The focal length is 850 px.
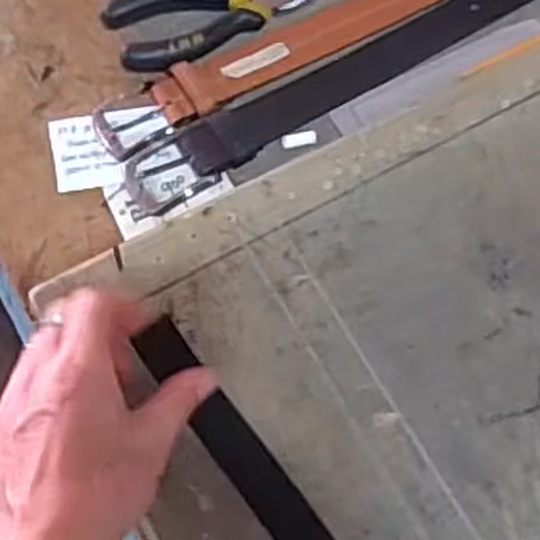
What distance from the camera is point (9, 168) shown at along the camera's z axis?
21.74 inches

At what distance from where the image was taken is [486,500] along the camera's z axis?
0.48 metres

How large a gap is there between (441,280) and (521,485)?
12.4 centimetres

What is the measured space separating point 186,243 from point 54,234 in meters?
0.09

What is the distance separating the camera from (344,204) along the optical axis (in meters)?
0.54

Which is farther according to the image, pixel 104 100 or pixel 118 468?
pixel 104 100

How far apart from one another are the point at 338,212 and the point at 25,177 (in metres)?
0.20

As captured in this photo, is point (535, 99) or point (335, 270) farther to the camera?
point (535, 99)

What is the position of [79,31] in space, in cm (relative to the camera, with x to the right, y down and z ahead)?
(-13.5, -17.0, 59.5)

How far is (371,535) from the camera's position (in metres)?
0.47

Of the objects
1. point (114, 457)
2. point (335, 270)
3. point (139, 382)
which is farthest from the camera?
point (335, 270)

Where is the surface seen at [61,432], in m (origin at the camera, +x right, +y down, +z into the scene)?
(-0.095, 0.073, 0.399)

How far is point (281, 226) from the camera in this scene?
0.53m

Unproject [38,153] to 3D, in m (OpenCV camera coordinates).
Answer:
(-0.152, -0.077, 0.558)

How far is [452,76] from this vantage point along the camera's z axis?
0.59 metres

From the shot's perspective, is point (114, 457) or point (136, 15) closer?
point (114, 457)

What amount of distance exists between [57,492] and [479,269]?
280 mm

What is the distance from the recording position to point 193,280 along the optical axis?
1.672ft

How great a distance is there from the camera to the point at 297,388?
0.49 metres

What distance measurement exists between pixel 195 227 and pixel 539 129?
0.802 feet

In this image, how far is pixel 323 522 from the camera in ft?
1.53

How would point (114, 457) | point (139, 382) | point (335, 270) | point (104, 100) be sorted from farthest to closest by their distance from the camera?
point (104, 100) → point (335, 270) → point (139, 382) → point (114, 457)

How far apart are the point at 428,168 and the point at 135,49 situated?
21.6 cm
